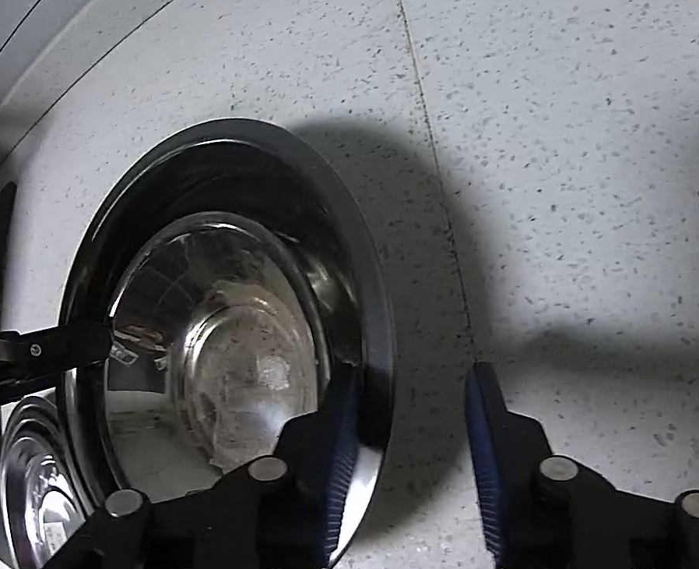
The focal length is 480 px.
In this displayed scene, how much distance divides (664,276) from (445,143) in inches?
3.28

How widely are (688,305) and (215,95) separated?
0.745ft

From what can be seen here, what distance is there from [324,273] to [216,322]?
0.060 metres

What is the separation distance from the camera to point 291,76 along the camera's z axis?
0.652ft

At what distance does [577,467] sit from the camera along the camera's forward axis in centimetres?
7.5

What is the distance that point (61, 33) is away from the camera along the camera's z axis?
0.937ft

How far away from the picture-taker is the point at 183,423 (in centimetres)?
18.3

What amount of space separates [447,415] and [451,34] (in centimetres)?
13.7

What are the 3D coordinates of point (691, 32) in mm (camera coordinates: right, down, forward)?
(113, -85, 112)

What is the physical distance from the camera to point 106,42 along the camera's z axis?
0.992 ft

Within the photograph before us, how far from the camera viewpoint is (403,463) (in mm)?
143

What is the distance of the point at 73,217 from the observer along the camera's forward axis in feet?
0.919

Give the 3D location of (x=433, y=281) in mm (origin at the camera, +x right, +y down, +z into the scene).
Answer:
(27, -1, 149)

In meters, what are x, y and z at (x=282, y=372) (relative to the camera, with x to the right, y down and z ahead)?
(-0.024, 0.031, 0.167)

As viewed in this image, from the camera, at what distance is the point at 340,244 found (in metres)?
0.132

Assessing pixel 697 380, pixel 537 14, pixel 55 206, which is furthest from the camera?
pixel 55 206

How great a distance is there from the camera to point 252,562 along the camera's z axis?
0.063m

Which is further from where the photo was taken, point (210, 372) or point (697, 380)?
point (210, 372)

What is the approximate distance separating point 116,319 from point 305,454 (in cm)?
13.1

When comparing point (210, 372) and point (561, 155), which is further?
point (210, 372)

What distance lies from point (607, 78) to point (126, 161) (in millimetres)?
255

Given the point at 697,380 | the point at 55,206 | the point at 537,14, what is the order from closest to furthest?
1. the point at 697,380
2. the point at 537,14
3. the point at 55,206

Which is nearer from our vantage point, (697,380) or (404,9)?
(697,380)
